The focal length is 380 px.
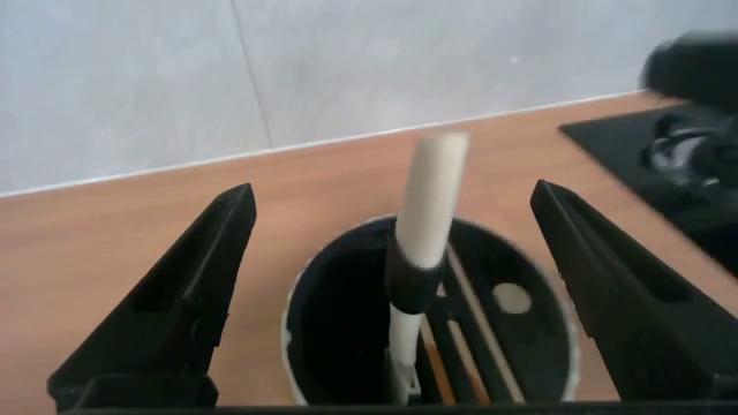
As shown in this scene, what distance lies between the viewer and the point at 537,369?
0.154m

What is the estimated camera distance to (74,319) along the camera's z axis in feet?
1.351

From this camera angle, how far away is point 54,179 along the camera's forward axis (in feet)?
2.089

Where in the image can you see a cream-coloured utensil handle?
(429,196)

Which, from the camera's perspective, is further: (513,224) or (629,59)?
(629,59)

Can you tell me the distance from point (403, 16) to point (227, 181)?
0.375 m

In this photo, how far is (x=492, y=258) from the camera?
20.1 cm

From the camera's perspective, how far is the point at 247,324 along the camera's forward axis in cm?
40.3

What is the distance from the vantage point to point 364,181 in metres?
0.584

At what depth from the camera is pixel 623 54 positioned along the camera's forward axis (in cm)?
73.2

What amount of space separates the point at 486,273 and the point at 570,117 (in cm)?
66.3

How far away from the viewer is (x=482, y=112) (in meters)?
0.741

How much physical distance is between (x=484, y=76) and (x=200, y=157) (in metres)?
0.534

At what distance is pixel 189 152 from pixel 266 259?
0.312 meters

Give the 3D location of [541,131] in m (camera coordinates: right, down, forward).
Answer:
(0.322, -0.146, 0.693)

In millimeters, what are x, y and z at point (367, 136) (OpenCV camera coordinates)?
(0, -135, 688)

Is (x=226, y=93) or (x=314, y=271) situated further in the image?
(x=226, y=93)

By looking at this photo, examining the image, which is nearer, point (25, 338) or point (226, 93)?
point (25, 338)
